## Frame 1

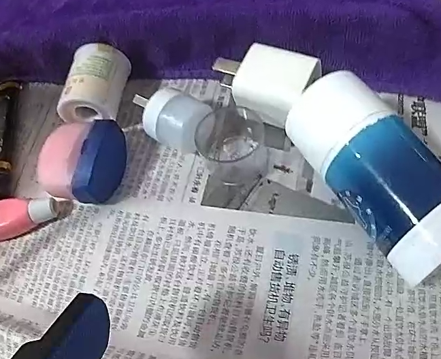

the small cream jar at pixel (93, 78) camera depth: 0.176 metres
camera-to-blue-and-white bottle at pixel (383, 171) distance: 0.123 metres
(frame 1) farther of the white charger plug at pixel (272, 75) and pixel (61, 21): pixel (61, 21)
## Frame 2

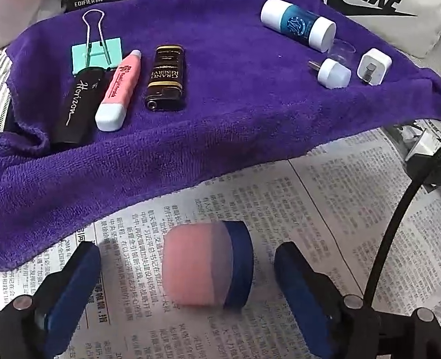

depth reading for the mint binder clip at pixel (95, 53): 0.185 metres
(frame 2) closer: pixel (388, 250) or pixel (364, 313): pixel (364, 313)
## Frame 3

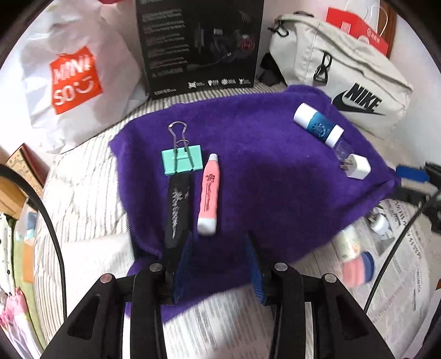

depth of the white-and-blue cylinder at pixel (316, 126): 0.197 metres
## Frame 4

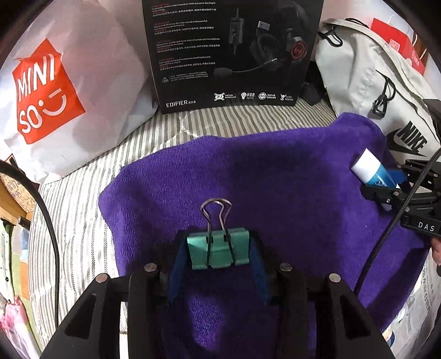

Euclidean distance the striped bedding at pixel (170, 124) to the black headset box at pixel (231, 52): 0.119 metres
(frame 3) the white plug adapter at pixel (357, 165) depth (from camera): 0.161 metres
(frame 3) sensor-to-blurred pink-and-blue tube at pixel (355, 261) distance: 0.114 metres
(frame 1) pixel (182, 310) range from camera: 0.146 metres
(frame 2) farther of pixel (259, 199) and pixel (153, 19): pixel (153, 19)
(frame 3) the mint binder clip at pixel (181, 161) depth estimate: 0.175 metres
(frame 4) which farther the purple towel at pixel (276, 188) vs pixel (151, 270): the purple towel at pixel (276, 188)
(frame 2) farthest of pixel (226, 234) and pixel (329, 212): pixel (329, 212)
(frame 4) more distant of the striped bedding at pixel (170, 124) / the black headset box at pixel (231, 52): the striped bedding
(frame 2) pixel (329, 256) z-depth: 0.125 metres
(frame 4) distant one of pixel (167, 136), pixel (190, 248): pixel (167, 136)
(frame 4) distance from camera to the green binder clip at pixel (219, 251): 0.109 metres
